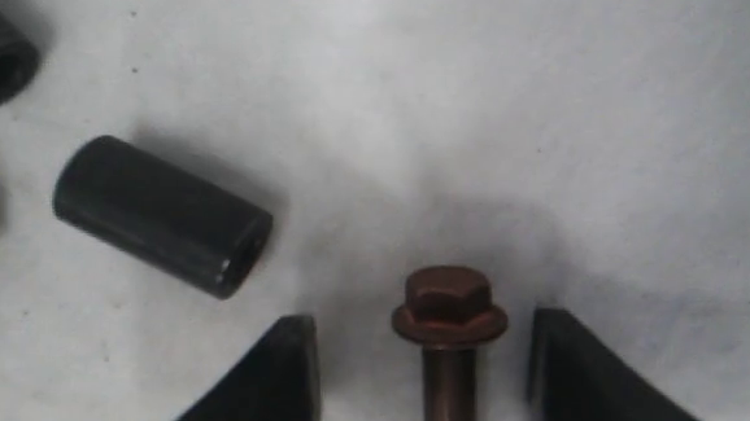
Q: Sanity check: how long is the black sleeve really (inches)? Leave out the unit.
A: 1.4
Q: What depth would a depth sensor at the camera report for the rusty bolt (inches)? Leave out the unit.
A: 4.6
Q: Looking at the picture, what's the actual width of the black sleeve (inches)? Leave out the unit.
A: 0.7
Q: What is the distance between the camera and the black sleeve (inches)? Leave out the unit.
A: 4.4
